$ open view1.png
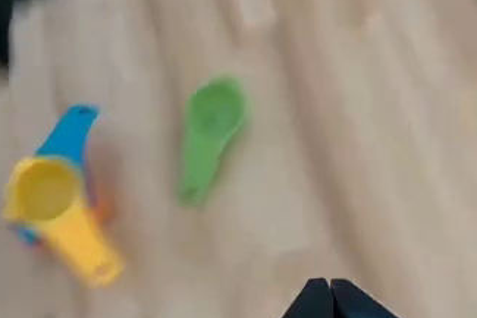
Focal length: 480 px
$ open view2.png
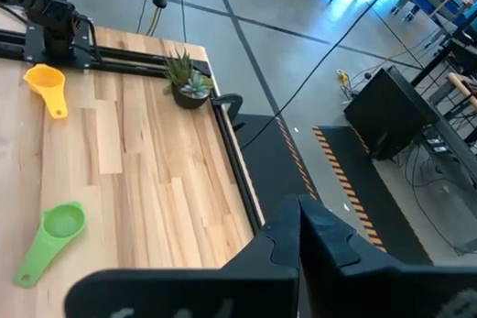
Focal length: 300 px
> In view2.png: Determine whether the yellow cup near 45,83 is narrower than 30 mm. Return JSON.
{"answer": false}
